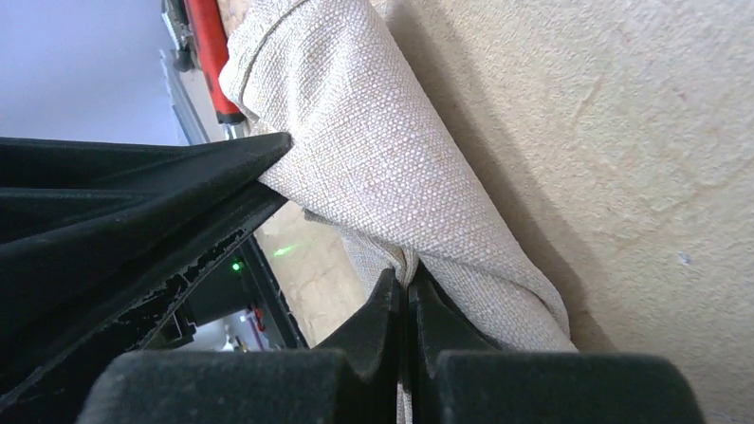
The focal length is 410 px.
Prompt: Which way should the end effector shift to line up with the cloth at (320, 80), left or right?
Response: left

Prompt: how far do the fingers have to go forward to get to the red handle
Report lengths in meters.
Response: 0.199 m

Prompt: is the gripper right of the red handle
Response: yep

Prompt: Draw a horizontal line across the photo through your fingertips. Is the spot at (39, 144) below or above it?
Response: above

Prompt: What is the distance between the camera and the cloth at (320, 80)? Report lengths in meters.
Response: 0.105 m

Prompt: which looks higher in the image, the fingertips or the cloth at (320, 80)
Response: the cloth at (320, 80)

